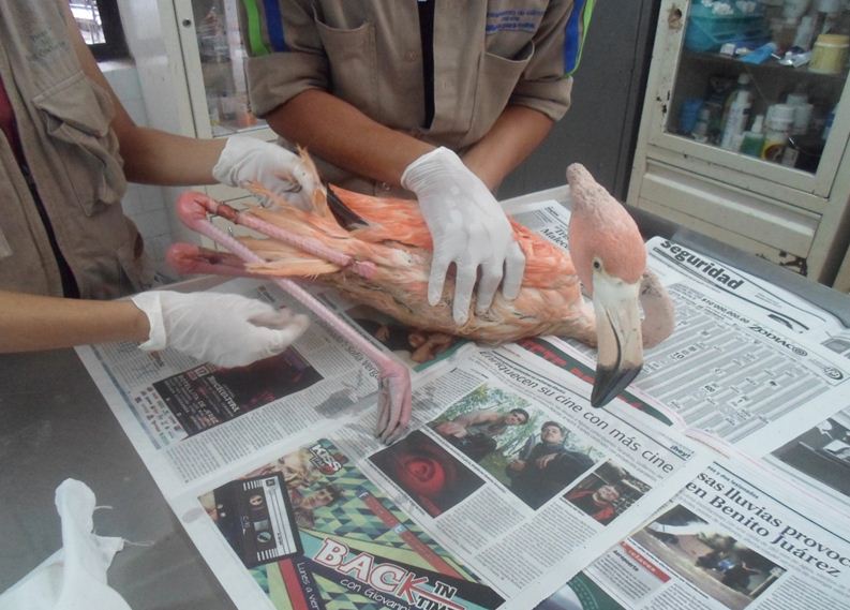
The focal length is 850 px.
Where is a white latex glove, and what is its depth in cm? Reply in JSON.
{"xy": [217, 327], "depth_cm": 86.8}
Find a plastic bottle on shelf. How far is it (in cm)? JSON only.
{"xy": [736, 114], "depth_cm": 185.7}
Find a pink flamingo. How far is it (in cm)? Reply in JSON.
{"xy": [404, 274], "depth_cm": 95.5}
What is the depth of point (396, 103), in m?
1.09
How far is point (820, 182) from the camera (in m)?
1.65
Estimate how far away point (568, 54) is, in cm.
112.2
